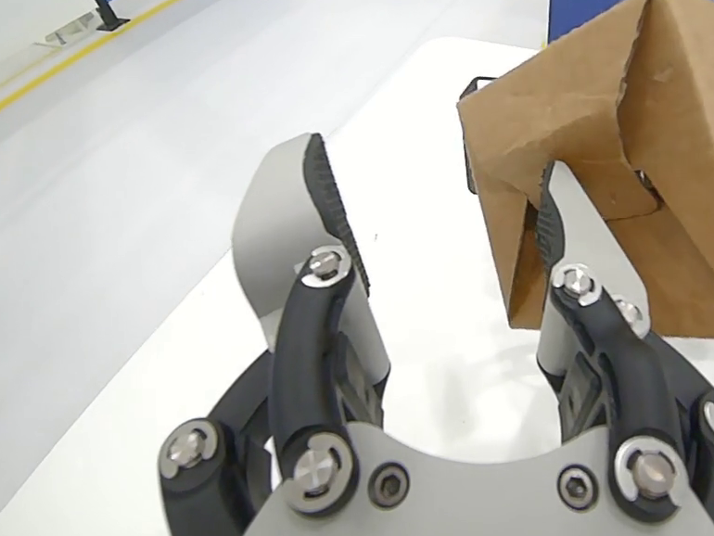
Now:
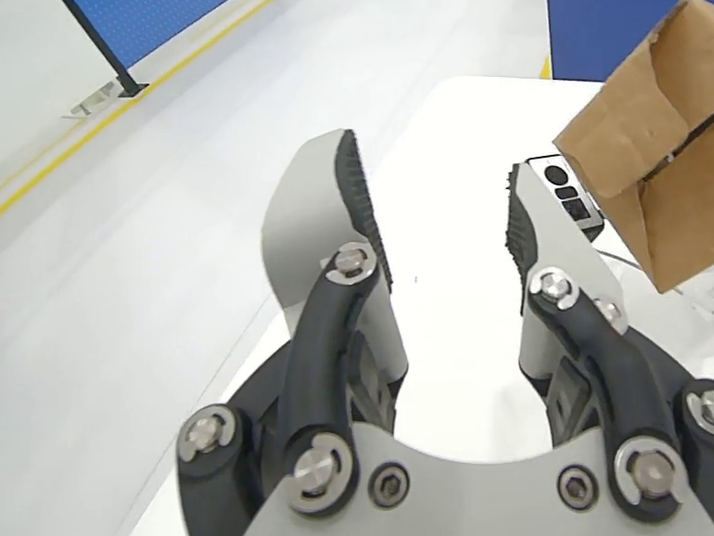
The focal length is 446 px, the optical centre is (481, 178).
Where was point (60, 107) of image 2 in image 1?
[34, 33]
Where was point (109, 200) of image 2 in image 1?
[75, 135]
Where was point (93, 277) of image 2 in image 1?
[49, 211]
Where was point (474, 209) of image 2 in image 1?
[447, 170]
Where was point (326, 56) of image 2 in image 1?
[319, 13]
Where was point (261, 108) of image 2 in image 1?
[244, 57]
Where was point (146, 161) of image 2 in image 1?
[118, 99]
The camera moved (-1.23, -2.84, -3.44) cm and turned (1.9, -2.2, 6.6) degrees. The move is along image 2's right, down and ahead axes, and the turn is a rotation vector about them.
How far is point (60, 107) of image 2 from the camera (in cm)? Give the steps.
Match in image 1: (34, 33)
Lens distortion: too large to triangulate
Depth: about 234.1 cm
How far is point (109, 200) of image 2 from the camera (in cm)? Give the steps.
Match in image 1: (75, 135)
Lens distortion: too large to triangulate
Depth: about 191.7 cm
